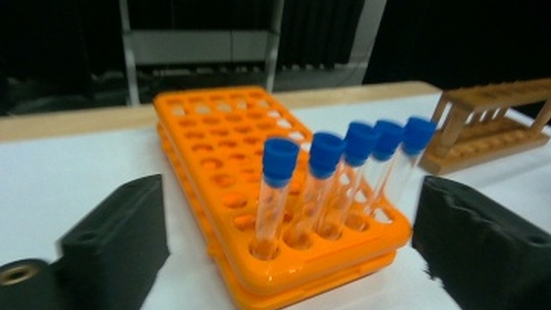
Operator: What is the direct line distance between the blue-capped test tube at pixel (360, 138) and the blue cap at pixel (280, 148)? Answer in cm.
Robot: Estimated: 4.5 cm.
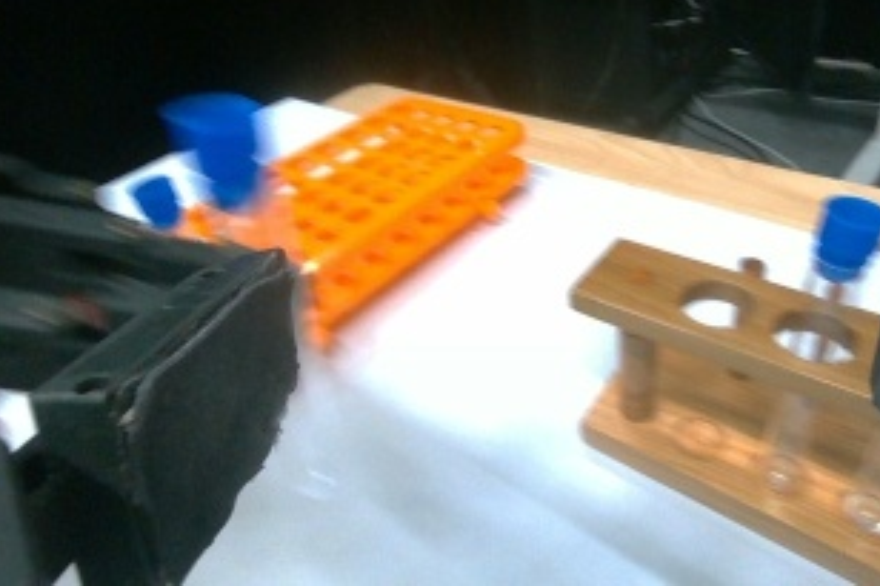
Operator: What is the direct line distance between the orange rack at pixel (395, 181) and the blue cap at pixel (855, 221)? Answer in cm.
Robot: Estimated: 26.4 cm.
